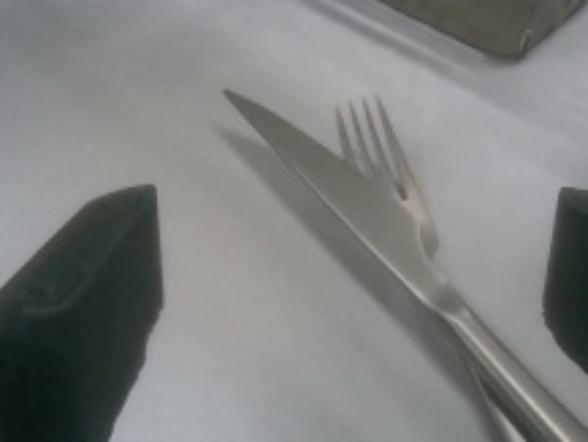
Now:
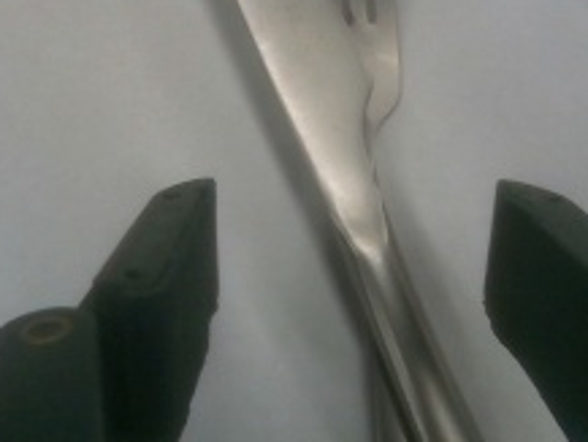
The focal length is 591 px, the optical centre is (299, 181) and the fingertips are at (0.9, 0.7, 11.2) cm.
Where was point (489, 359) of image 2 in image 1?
[553, 374]
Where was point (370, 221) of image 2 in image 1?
[450, 302]
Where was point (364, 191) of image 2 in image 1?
[439, 284]
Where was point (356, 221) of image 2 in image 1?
[440, 303]
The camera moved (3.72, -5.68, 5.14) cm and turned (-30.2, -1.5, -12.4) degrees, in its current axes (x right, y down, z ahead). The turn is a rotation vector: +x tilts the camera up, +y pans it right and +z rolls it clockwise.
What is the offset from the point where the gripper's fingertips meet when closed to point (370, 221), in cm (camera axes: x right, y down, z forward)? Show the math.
Same point in image 1: (450, 302)
Lens distortion: small
Without the rotation = (450, 302) rotated by (30.2, 1.5, 12.4) degrees = (474, 17)
Disparity in y = 17 - 221 = -204 px
Pixels from centre = 17 - 181 = -164 px
Depth = (focal length * move down - pixels from centre * move ahead) / disparity = (591 * (-5.68) - (-164) * 5.14) / (-204) = (-3356.88 - (-842.96)) / (-204) = -2513.92 / (-204) = 12.3 cm
Right of the camera = (x - centre x) * depth / focal length = (370 - 299) * 12.3 / 591 = 1.5 cm
Down from the camera = (y - centre y) * depth / focal length = (221 - 181) * 12.3 / 591 = 0.8 cm
From the fingertips = (right, down, depth) - fingertips = (1.5, 0.8, 12.3) - (0.9, 0.7, 11.2) = (0.6, 0.1, 1.1) cm
Between the fingers? maybe
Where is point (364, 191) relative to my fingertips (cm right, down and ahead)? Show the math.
Same point in image 1: (439, 284)
Lens distortion: small
Without the rotation = (439, 284) rotated by (30.2, 1.5, 12.4) degrees = (470, -3)
Disparity in y = -3 - 191 = -194 px
Pixels from centre = -3 - 181 = -184 px
Depth = (focal length * move down - pixels from centre * move ahead) / disparity = (591 * (-5.68) - (-184) * 5.14) / (-194) = (-3356.88 - (-945.76)) / (-194) = -2411.12 / (-194) = 12.4 cm
Right of the camera = (x - centre x) * depth / focal length = (364 - 299) * 12.4 / 591 = 1.4 cm
Down from the camera = (y - centre y) * depth / focal length = (191 - 181) * 12.4 / 591 = 0.2 cm
From the fingertips = (right, down, depth) - fingertips = (1.4, 0.2, 12.4) - (0.9, 0.7, 11.2) = (0.5, -0.5, 1.2) cm
Between the fingers? maybe
